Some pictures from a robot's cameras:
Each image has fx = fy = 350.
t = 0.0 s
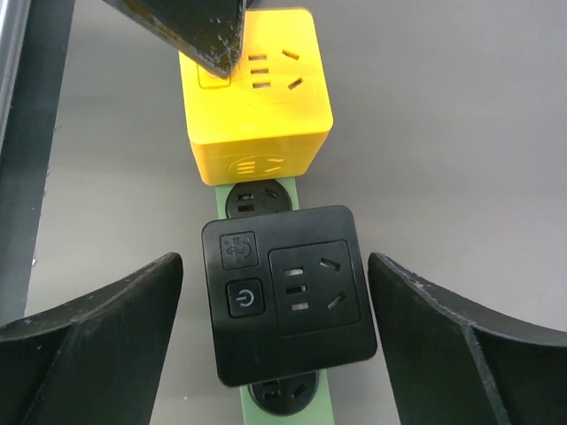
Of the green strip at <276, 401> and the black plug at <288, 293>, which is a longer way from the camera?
The green strip is the farther one.
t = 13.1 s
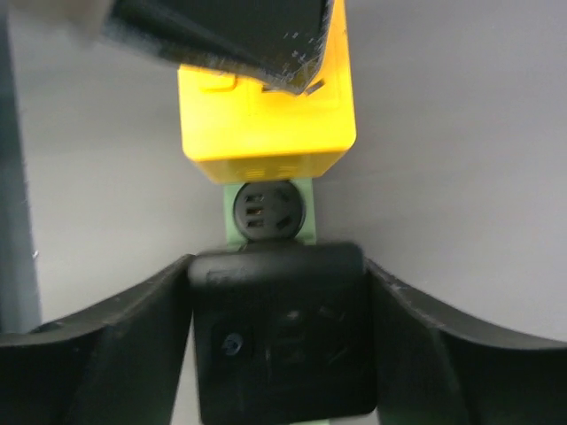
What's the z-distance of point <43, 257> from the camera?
That's 19.8 centimeters.
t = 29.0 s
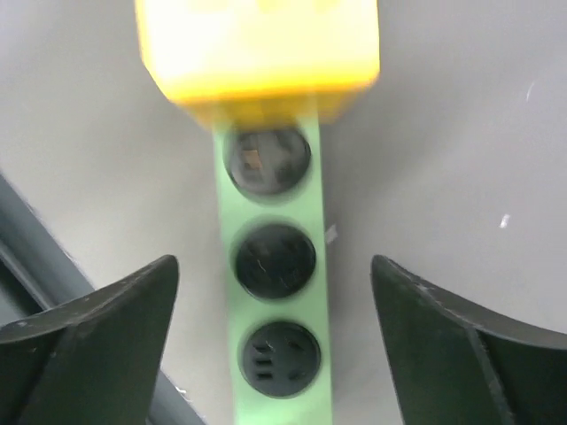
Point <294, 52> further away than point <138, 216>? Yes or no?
No.
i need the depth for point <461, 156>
About 17.9 centimeters.
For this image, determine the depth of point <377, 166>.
Approximately 18.1 centimeters.
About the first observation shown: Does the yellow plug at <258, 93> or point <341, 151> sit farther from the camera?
Point <341, 151> is the farther one.
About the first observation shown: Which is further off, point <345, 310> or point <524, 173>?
It would be point <524, 173>.
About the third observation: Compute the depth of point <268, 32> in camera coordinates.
Roughly 8.7 centimeters from the viewpoint.
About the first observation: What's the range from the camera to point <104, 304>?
About 9.0 centimeters from the camera.
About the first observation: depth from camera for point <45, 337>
Point <45, 337> sits about 6.5 centimeters away.
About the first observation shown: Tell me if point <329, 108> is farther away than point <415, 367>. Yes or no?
Yes.
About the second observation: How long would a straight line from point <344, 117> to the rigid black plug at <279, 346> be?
Somewhere around 7.9 centimeters.
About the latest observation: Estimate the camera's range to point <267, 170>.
Approximately 14.8 centimeters.
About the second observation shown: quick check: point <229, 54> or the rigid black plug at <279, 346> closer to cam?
Point <229, 54> sits closer.
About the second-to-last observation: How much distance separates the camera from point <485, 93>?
Roughly 21.2 centimeters from the viewpoint.
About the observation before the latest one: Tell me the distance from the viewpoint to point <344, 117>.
Looks like 11.7 centimeters.
